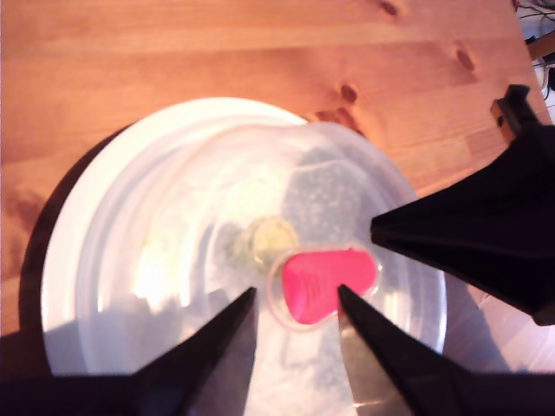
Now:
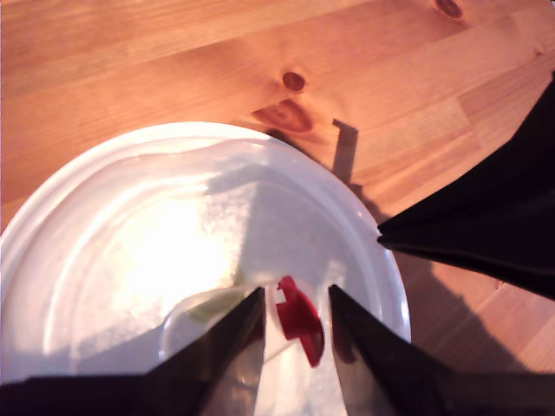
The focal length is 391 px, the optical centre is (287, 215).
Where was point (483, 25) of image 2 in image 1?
[488, 82]
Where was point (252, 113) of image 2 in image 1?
[316, 113]
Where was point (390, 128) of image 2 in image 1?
[416, 150]
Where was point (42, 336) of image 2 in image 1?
[143, 269]
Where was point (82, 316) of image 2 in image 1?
[175, 258]
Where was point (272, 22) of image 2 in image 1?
[337, 40]
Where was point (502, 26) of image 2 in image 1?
[501, 86]
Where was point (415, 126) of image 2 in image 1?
[434, 153]
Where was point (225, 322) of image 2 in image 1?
on the gripper
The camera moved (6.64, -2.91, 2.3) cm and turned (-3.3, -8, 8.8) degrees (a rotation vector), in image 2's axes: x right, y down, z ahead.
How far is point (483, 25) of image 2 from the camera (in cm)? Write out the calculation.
Match in image 1: (488, 82)
Lens distortion: small
Corrected for the turn = (488, 82) rotated by (3.3, 8, -8.8) degrees = (541, 6)
Disparity in x = 541 − 483 = 58 px
Pixels from centre = 541 − 287 = 254 px
Depth = (focal length × move right − pixels from centre × move ahead) / disparity = (391 × 6.64 − 254 × 2.3) / 58 = (2596.24 − 584.2) / 58 = 2012.04 / 58 = 34.7 cm
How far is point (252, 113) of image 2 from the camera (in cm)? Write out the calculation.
Match in image 1: (316, 113)
Lens distortion: small
Corrected for the turn = (316, 113) rotated by (3.3, 8, -8.8) degrees = (354, 79)
Disparity in x = 354 − 252 = 102 px
Pixels from centre = 354 − 287 = 67 px
Depth = (focal length × move right − pixels from centre × move ahead) / disparity = (391 × 6.64 − 67 × 2.3) / 102 = (2596.24 − 154.1) / 102 = 2442.14 / 102 = 23.9 cm
